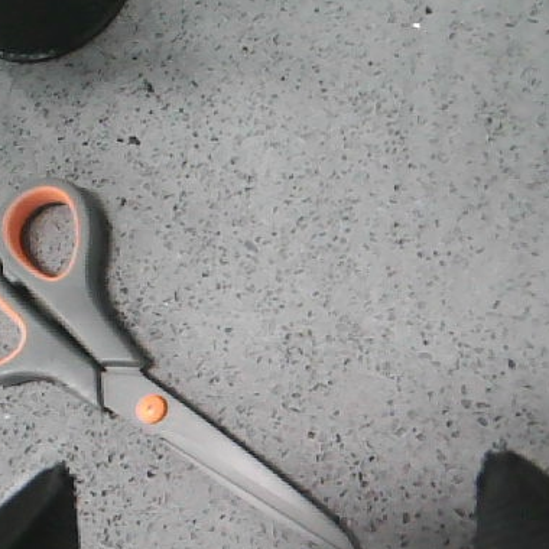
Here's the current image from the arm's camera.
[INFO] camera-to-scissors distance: 0.252 metres
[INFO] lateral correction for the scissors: left by 0.073 metres
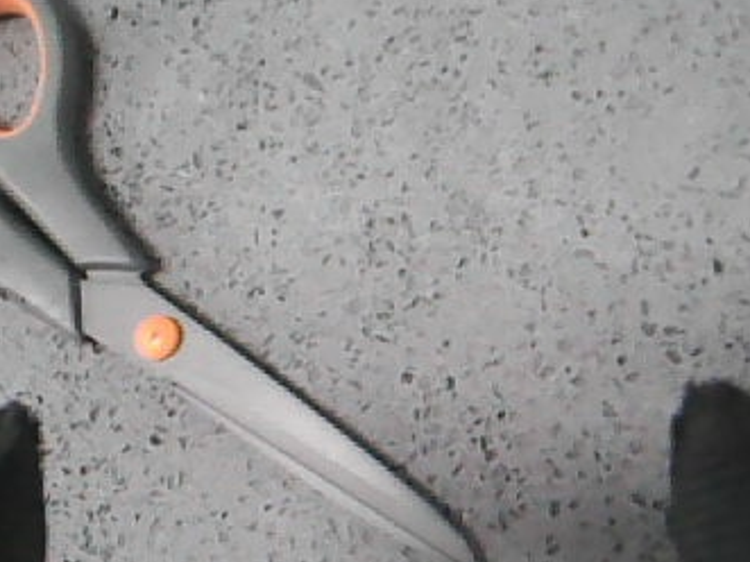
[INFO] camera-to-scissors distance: 0.257 metres
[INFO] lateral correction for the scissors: left by 0.075 metres
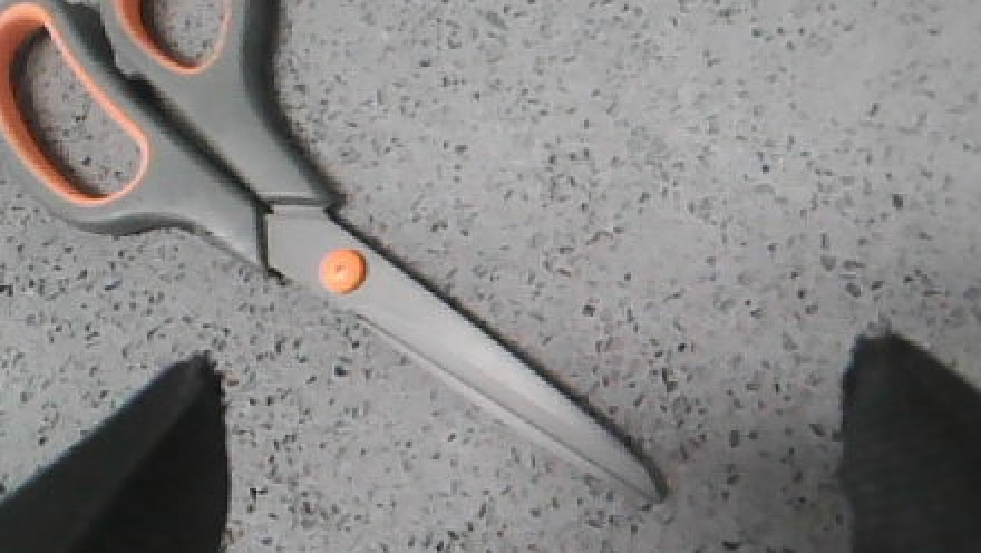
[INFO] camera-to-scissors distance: 0.252 metres
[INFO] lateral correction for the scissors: left by 0.072 metres
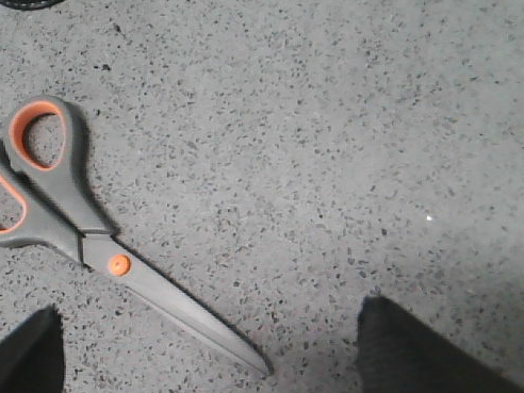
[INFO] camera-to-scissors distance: 0.253 metres
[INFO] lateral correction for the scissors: left by 0.072 metres
